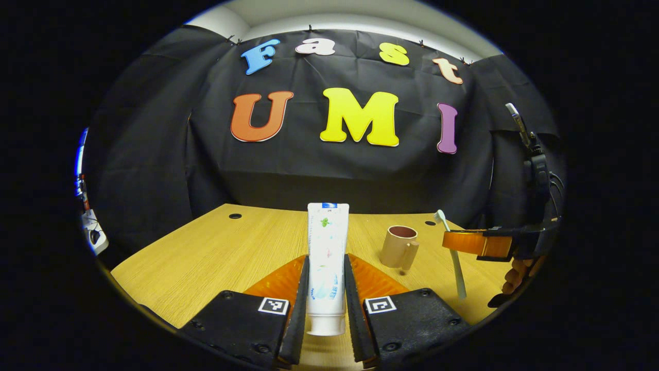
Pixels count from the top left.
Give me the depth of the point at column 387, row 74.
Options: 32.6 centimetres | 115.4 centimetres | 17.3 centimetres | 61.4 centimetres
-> 61.4 centimetres
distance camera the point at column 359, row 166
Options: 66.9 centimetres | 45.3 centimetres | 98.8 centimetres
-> 66.9 centimetres
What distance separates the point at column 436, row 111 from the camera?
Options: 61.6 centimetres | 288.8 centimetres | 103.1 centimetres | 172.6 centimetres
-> 61.6 centimetres
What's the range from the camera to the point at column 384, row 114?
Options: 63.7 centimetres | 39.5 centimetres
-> 63.7 centimetres
